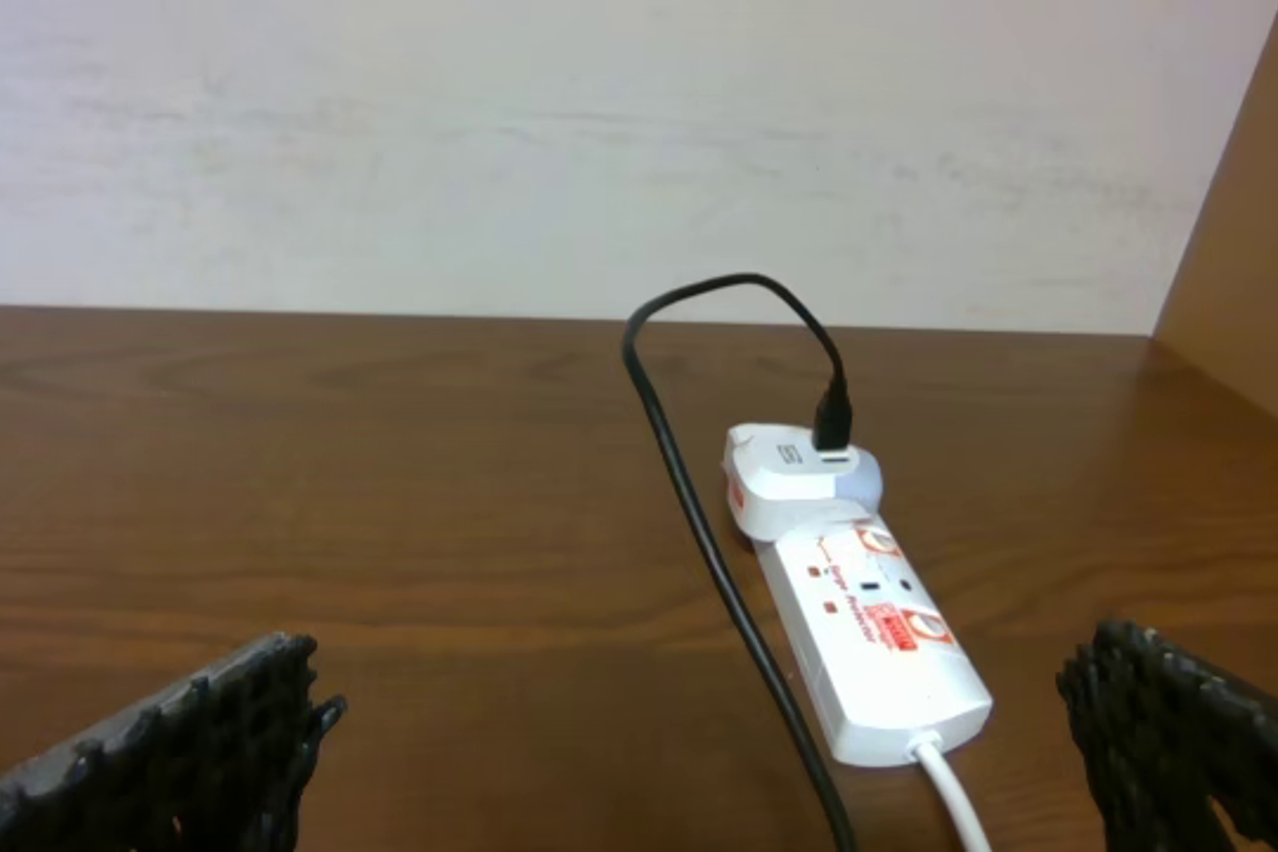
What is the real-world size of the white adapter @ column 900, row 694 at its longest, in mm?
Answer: 158 mm.
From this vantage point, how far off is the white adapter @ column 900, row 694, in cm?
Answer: 28 cm.
